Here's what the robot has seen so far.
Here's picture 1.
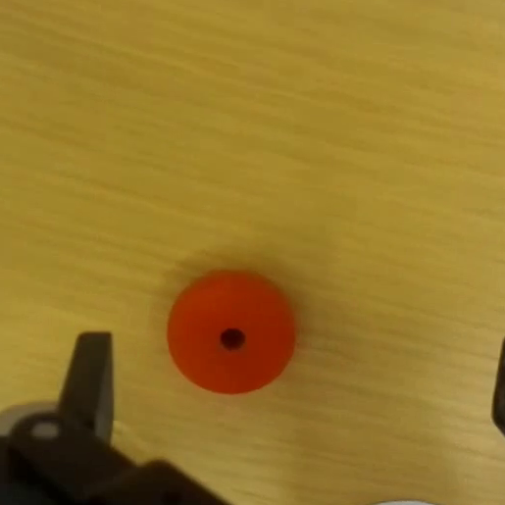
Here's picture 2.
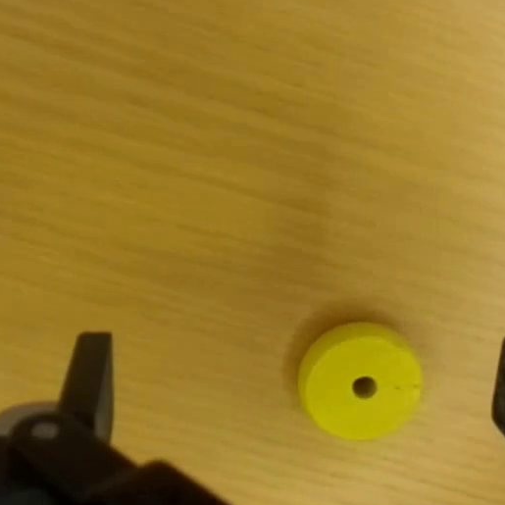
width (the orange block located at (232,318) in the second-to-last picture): 3.8 centimeters
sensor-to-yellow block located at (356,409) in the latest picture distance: 21.9 centimeters
